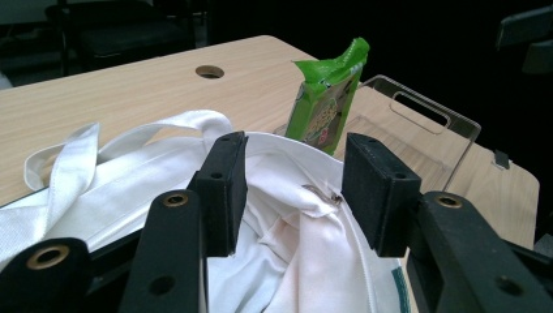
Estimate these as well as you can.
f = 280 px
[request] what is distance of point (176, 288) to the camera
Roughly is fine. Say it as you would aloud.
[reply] forty-nine millimetres
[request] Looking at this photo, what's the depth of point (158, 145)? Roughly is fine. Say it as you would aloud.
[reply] two hundred eighteen millimetres
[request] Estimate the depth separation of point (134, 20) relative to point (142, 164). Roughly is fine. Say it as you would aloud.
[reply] eight hundred thirty-five millimetres
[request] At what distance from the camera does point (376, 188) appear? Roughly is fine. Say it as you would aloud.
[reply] eighty-six millimetres
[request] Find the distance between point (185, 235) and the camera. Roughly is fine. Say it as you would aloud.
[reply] sixty-one millimetres
